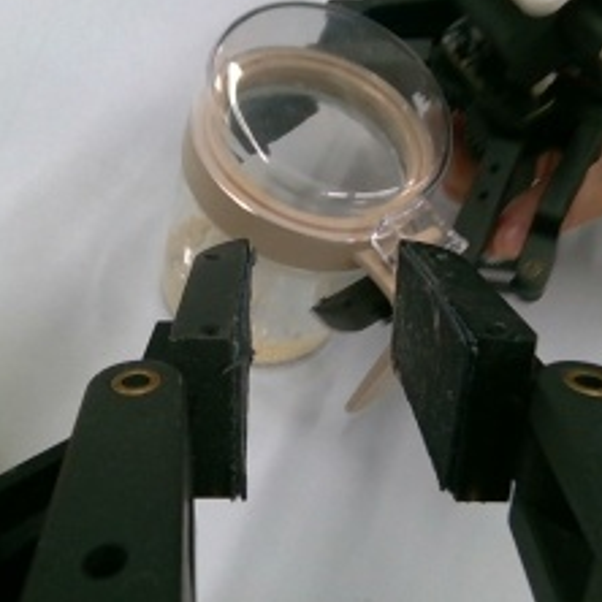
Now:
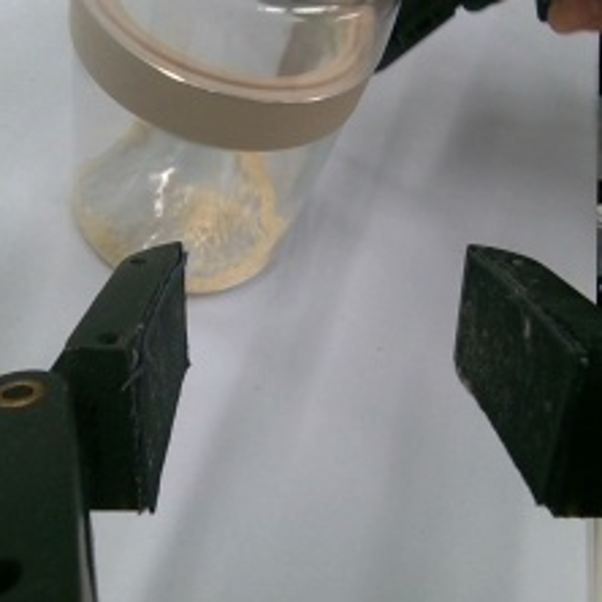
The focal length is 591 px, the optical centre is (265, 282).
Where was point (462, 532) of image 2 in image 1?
[471, 524]
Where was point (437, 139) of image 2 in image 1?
hidden
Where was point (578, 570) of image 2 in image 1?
hidden
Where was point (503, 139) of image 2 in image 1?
hidden
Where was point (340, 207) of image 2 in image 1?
hidden
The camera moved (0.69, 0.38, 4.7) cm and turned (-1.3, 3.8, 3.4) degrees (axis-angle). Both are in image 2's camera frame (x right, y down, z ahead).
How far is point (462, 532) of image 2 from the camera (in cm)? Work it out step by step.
In image 1: (471, 524)
Lens distortion: small
Without the rotation = (471, 524) rotated by (1.3, -3.8, -3.4) degrees = (439, 493)
Shift in y = 493 − 532 = -39 px
Pixels from centre = 493 − 282 = 211 px
Depth = (focal length × move down − pixels from centre × move ahead) ÷ shift = (591 × 0.38 − 211 × 4.7) ÷ (-39) = (224.58 − 991.7) ÷ (-39) = -767.12 ÷ (-39) = 19.7 cm
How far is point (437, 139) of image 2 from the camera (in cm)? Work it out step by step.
In image 1: hidden, so can't triangulate
Depth ≈ 28.0 cm
